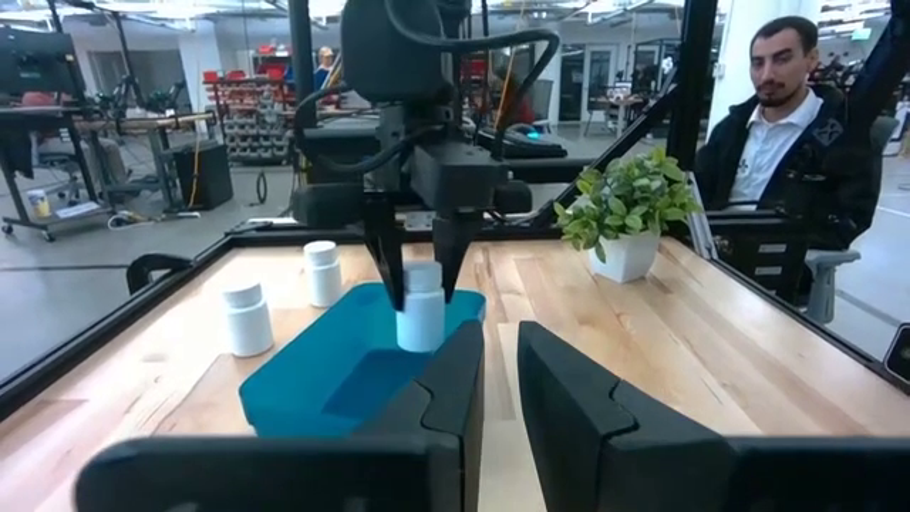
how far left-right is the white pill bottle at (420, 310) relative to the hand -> 1.7 inches left
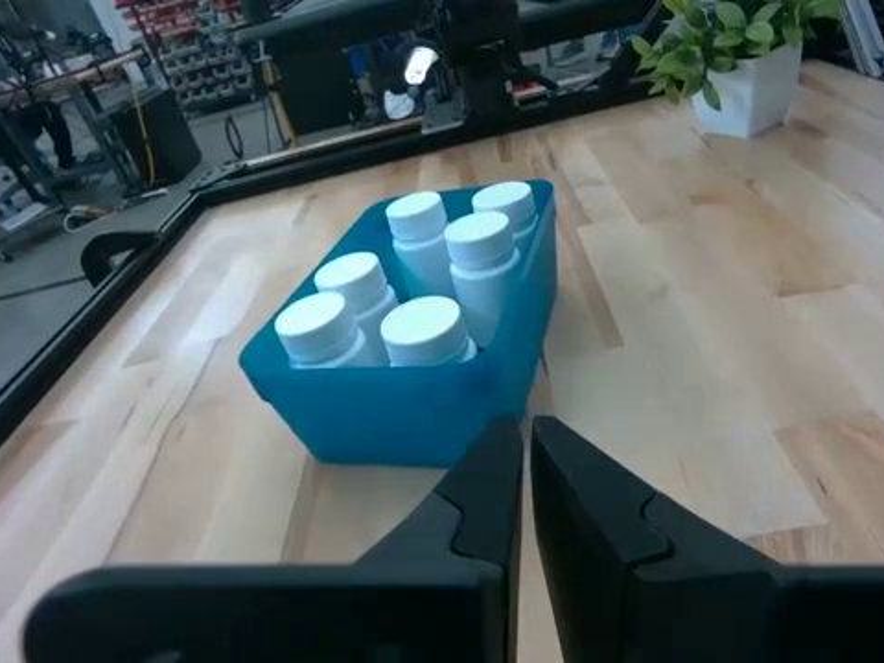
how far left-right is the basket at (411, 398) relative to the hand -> 1.4 inches left
